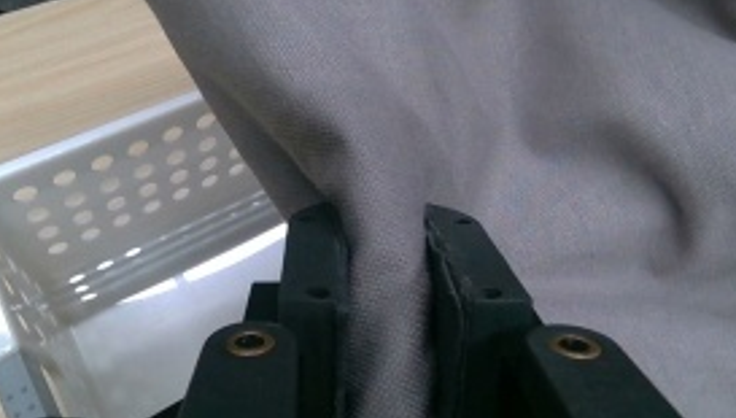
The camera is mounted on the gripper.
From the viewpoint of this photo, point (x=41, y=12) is 33.0 cm away.
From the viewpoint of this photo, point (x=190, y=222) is 28.5 cm away.
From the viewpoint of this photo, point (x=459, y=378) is 7.9 cm away.
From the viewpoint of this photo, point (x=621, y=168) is 16.6 cm away.
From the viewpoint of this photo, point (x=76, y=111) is 30.5 cm away.
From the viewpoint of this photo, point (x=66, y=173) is 21.0 cm away.
